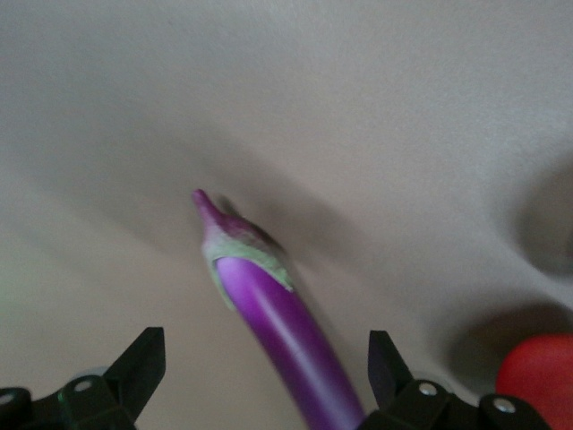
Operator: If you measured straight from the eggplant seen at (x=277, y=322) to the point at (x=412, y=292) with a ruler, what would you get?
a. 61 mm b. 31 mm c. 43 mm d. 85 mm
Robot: d. 85 mm
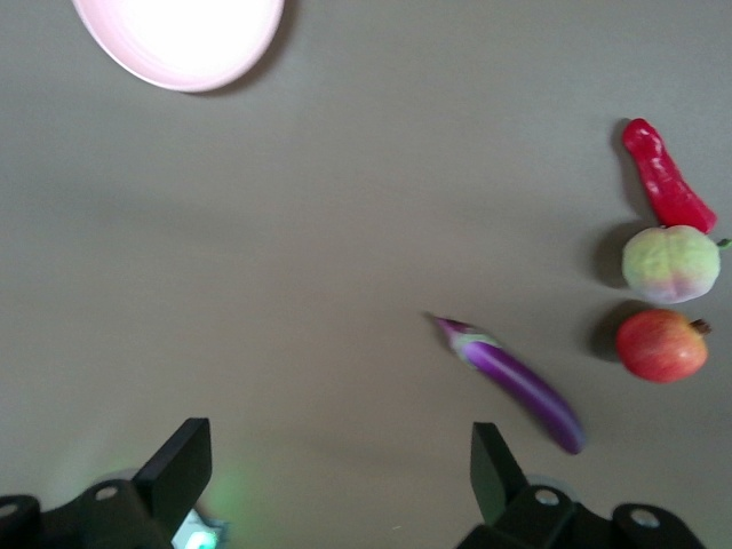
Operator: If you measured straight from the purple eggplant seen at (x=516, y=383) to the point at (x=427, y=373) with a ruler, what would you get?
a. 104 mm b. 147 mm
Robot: a. 104 mm
